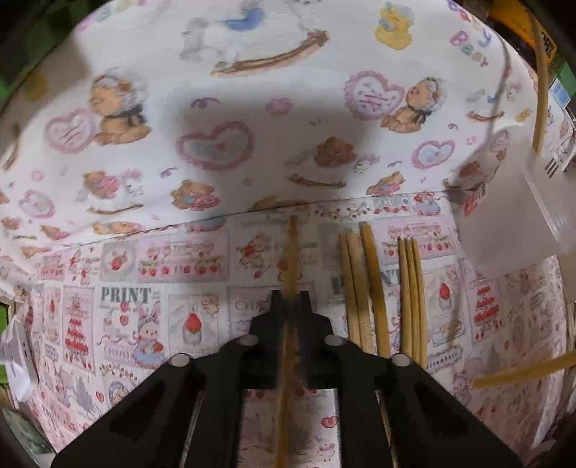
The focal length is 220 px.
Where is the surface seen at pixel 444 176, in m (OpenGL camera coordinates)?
(0.129, 0.053, -0.142)

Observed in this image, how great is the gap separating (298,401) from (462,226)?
0.602 feet

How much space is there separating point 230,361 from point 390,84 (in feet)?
0.40

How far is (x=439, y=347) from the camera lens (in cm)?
11.6

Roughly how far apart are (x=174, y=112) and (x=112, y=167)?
48 mm

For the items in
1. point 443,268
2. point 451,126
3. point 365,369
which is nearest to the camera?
point 365,369

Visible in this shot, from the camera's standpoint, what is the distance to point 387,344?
11.8 centimetres

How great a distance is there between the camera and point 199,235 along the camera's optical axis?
147mm

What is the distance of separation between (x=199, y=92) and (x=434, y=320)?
0.19 m

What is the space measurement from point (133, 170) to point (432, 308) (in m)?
0.20

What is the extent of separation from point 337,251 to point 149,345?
5.67 inches

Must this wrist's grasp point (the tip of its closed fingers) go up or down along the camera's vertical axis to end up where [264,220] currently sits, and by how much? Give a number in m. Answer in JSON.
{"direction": "up", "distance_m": 0.049}

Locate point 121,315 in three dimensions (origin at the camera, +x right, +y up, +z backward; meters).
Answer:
(-0.122, -0.055, -0.123)

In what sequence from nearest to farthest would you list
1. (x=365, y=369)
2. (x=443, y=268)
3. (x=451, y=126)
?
(x=365, y=369) → (x=451, y=126) → (x=443, y=268)

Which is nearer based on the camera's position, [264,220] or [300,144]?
[300,144]

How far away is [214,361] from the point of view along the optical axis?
0.06 metres

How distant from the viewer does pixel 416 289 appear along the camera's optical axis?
130 millimetres

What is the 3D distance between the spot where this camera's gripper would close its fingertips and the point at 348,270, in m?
0.04

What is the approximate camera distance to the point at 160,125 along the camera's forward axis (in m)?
0.07

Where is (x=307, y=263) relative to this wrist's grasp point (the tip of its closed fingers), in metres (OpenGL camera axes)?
(0.013, 0.020, -0.010)

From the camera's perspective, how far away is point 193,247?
0.14 meters

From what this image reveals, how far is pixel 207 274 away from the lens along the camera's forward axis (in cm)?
13.7

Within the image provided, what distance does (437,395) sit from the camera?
43 mm

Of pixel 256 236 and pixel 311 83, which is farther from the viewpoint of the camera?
pixel 256 236

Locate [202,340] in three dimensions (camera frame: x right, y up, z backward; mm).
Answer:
(-52, -62, -120)

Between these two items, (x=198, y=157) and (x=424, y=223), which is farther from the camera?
(x=424, y=223)

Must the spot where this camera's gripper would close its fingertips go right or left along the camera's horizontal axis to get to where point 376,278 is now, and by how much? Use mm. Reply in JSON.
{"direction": "right", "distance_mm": 58}
